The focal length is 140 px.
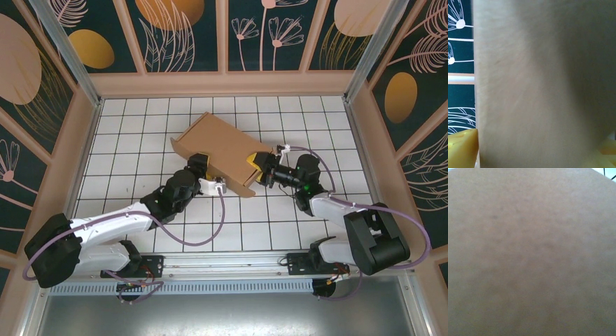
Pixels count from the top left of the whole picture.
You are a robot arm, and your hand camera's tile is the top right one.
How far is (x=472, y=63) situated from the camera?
53.6 centimetres

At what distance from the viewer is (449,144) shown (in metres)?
0.067

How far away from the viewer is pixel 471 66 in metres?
0.535

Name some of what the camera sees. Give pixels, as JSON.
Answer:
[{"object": "cardboard panel", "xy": [542, 87]}]

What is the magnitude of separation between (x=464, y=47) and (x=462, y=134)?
0.529m

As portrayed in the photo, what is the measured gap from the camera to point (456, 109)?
0.512m

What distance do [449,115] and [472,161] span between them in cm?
51.2

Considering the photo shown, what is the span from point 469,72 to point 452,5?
0.266 metres

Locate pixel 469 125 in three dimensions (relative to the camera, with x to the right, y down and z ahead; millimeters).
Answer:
(-250, 165, 533)

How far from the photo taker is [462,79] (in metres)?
0.521

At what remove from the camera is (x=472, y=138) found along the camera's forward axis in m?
0.079

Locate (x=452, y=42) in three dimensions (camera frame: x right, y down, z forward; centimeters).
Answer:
(-30.4, -16.0, 50.6)

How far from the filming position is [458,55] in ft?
1.692

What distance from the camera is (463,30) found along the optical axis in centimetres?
52.3

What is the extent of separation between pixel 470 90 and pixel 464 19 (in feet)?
0.925
